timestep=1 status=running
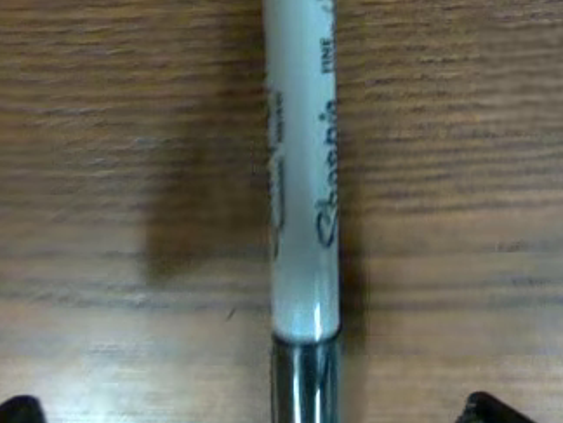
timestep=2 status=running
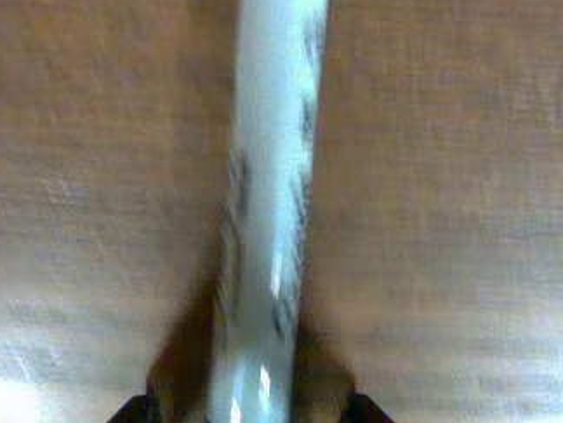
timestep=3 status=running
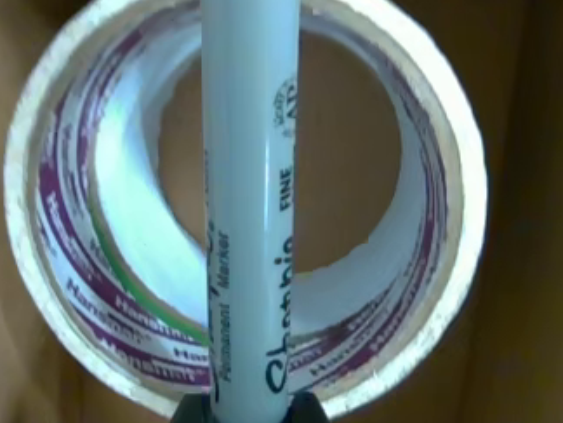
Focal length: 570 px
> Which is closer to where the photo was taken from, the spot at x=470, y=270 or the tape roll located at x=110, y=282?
the spot at x=470, y=270
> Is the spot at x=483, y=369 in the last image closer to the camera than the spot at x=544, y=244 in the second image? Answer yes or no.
no
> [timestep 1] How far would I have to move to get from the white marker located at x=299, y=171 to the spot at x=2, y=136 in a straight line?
0.061 m
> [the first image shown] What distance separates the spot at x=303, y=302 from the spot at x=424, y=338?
0.028 m
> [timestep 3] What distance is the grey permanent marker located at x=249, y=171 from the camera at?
0.070 m
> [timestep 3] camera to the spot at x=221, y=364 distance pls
0.079 m
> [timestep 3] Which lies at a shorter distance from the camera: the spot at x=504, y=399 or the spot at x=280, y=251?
the spot at x=280, y=251
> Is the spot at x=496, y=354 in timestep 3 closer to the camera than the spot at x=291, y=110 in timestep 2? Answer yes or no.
no
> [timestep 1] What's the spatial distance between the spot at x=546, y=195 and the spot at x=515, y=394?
0.040 m
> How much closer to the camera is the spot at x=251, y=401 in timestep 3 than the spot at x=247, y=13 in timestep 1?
0.020 m
